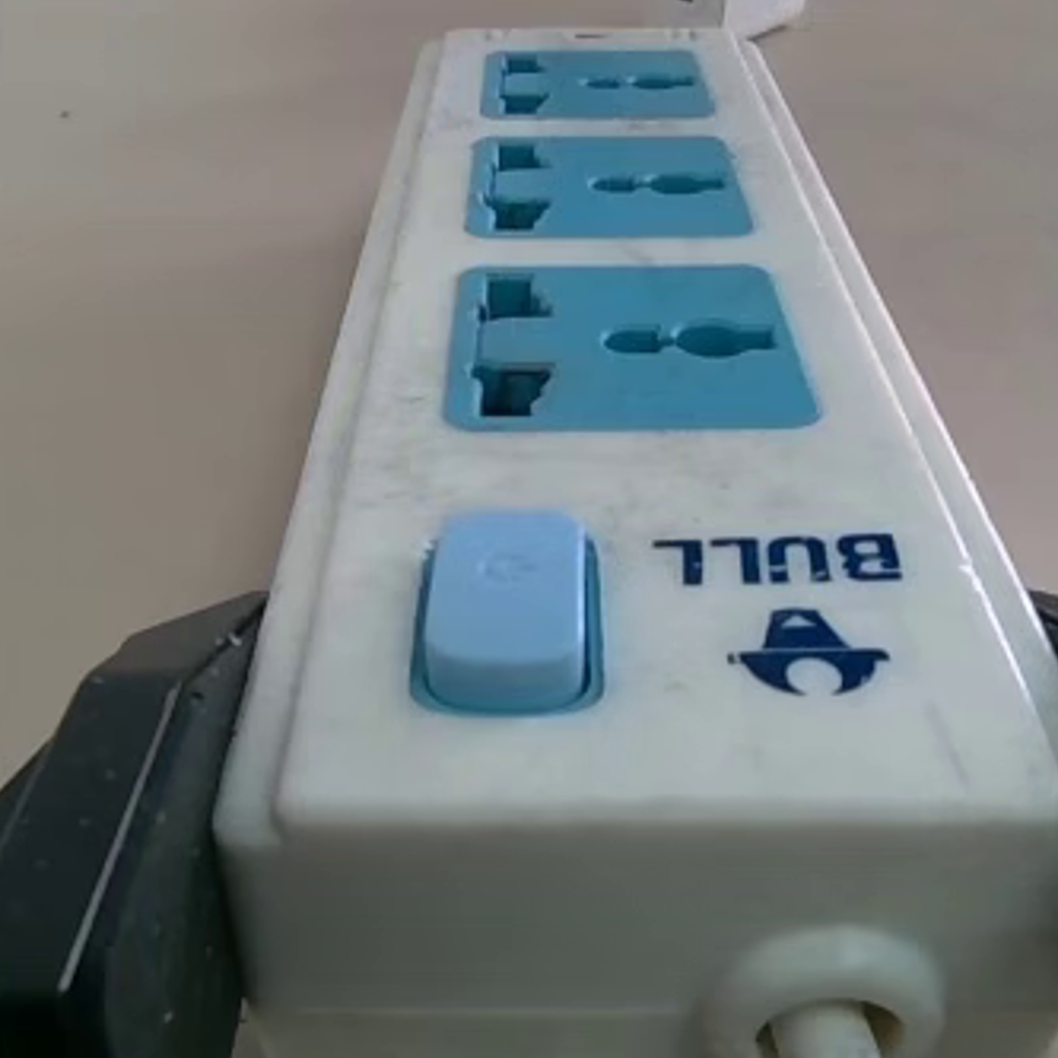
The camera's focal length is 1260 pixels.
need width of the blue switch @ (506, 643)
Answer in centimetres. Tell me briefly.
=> In reality, the blue switch @ (506, 643) is 1.1 centimetres wide.
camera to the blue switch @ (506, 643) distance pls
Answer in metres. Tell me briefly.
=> In this image, the depth of the blue switch @ (506, 643) is roughly 0.082 metres.
